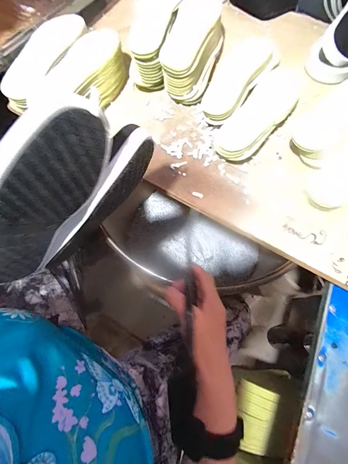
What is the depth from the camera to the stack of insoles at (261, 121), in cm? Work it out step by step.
Opposite edges: (293, 76), (221, 157)
Actual span across the view: about 21.8 cm
Apparent span = sqrt((293 - 221)^2 + (157 - 76)^2) = 108 px
Focal length: about 230 px
Distance from the camera = focal length * actual span / apparent span = 230 * 21.8 / 108 = 46.4 cm
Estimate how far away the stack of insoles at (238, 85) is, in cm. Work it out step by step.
Opposite edges: (271, 42), (204, 117)
Actual span across the view: about 21.4 cm
Apparent span = sqrt((271 - 204)^2 + (117 - 42)^2) = 101 px
Distance from the camera = focal length * actual span / apparent span = 230 * 21.4 / 101 = 48.7 cm
